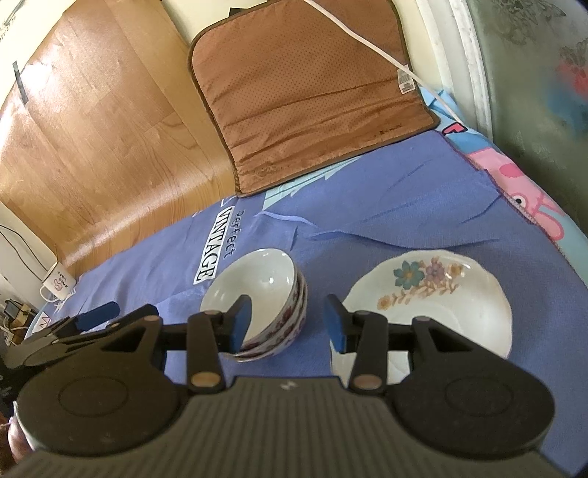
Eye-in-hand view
Compare the depth of the surface at (489, 176) and the surface at (383, 177). Which is farther? -> The surface at (383, 177).
Estimate the distance that separates the surface at (489, 176) and the surface at (462, 423). -> 27.5 centimeters.
So how far away from us is the surface at (81, 281) in this picture? -> 58.1 centimeters.
Give me the depth of the surface at (73, 216). -> 59.1 centimeters.
